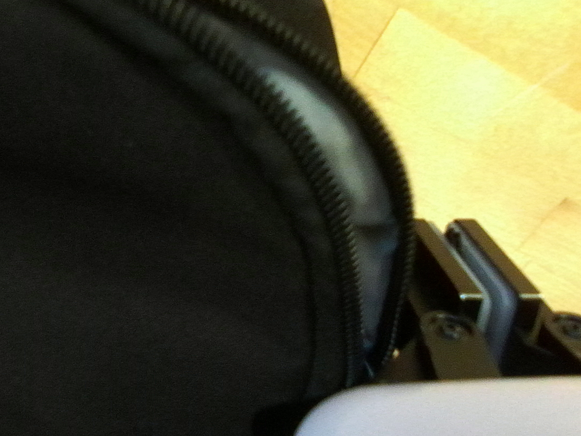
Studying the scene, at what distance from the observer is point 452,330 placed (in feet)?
0.392

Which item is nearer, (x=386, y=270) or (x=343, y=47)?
(x=386, y=270)

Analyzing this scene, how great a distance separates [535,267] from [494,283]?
0.128 m

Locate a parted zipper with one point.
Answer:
[307,153]

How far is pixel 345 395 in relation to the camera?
8.4 cm

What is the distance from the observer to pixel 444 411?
8.0cm

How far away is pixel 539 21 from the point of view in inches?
8.24

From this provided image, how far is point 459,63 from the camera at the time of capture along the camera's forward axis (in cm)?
21.5

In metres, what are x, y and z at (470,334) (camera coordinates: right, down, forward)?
(0.035, 0.023, 0.119)

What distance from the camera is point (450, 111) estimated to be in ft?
0.728

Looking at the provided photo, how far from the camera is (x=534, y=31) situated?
21.1cm

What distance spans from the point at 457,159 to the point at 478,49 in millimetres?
41

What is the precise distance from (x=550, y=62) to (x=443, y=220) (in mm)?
68

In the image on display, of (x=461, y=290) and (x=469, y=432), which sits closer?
(x=469, y=432)

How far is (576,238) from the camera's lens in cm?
24.2

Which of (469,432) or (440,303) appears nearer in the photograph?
(469,432)

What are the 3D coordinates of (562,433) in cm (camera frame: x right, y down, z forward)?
(3.5, 2.8, 7.8)

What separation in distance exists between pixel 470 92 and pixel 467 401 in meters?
0.160
